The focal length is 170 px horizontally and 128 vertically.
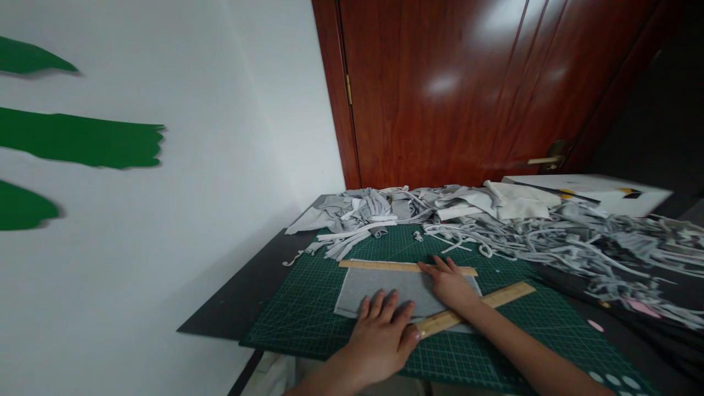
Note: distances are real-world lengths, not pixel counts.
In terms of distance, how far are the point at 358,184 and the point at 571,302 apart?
832mm

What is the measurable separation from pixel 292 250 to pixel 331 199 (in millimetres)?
368

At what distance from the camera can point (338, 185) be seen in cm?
102.6

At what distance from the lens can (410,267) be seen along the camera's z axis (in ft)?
1.424

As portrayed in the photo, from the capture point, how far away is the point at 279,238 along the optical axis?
0.608 metres

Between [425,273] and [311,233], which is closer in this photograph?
[425,273]

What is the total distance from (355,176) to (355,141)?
232 millimetres

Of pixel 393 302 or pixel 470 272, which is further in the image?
pixel 470 272

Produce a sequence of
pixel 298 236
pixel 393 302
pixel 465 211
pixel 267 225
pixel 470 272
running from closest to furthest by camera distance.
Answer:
pixel 393 302
pixel 470 272
pixel 465 211
pixel 298 236
pixel 267 225

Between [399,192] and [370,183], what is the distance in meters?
0.262

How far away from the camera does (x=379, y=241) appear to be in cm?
54.3

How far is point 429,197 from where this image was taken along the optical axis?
27.40 inches

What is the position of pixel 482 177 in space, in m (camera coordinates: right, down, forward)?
(0.598, -0.139, 0.842)

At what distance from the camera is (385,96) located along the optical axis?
723 mm

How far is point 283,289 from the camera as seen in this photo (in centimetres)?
40.1

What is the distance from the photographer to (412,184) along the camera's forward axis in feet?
3.059

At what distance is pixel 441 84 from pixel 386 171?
1.615 ft

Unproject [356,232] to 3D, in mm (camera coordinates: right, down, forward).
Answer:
(-8, 146, 575)

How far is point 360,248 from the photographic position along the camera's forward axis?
521mm

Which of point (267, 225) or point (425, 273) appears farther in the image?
point (267, 225)

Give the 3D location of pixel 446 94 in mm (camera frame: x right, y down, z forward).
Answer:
(346, -550, 684)

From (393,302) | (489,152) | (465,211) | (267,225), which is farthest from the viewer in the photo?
(267,225)

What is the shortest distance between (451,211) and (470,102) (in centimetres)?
59.8
